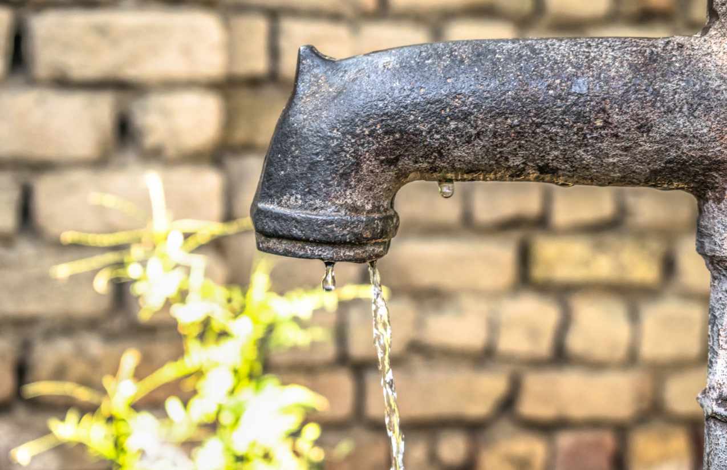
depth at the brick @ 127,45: 4 feet
